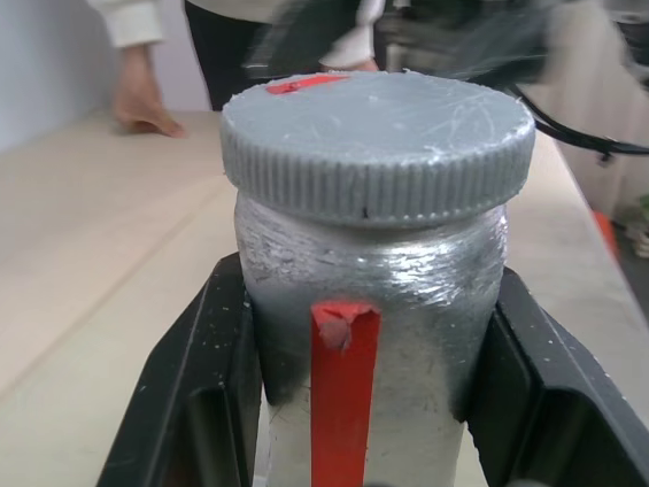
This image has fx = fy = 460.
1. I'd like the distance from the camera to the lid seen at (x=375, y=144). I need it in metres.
0.058
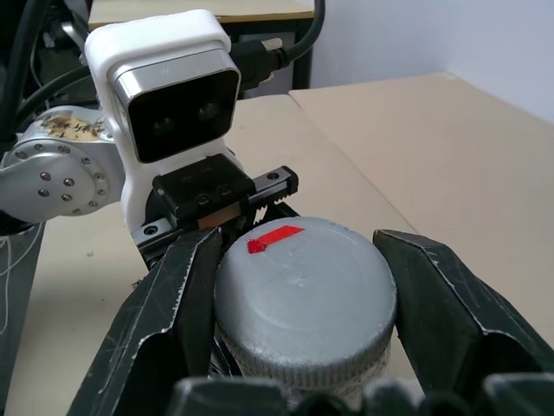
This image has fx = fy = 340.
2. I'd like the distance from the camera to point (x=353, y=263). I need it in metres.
0.091
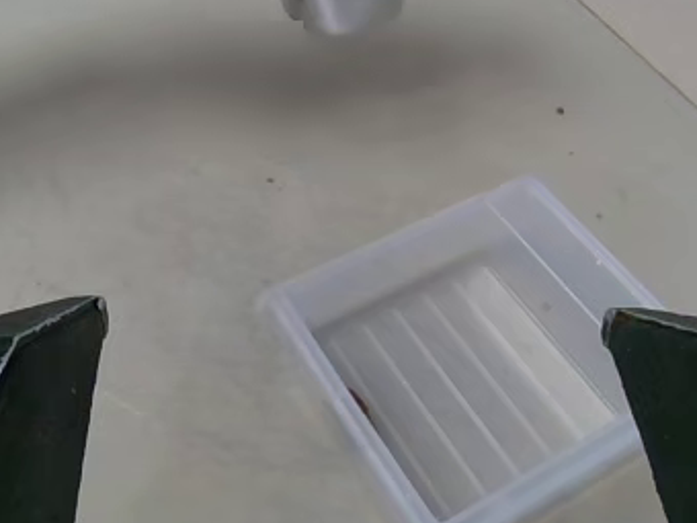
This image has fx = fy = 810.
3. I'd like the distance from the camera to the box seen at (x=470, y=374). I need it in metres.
0.274
